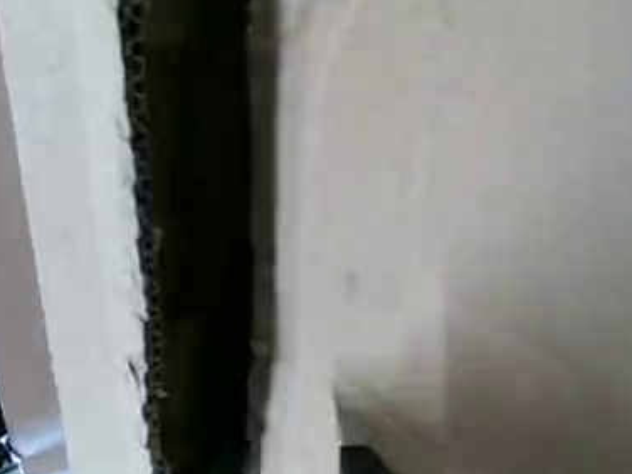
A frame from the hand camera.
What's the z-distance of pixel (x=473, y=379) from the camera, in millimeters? 140 mm or so.
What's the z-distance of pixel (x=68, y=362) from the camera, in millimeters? 235 mm or so.
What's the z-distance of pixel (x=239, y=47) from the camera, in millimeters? 154 mm or so.
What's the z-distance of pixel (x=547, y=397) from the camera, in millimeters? 129 mm or so.
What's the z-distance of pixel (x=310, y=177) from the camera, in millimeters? 159 mm or so.
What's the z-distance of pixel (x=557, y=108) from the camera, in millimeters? 111 mm or so.
